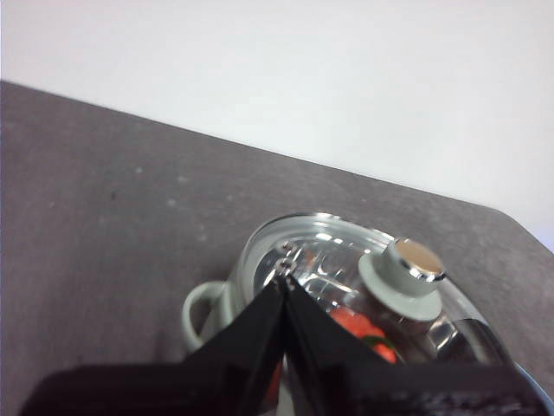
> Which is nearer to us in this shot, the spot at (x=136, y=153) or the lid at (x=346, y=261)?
lid at (x=346, y=261)
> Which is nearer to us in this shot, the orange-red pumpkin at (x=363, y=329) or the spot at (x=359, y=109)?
orange-red pumpkin at (x=363, y=329)
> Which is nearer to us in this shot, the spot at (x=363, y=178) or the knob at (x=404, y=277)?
knob at (x=404, y=277)
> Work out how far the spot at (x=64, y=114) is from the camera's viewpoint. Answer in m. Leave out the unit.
0.657
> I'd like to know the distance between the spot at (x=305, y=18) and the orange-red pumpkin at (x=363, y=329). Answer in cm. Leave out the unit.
59.9
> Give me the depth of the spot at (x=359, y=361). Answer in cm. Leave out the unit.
7.8
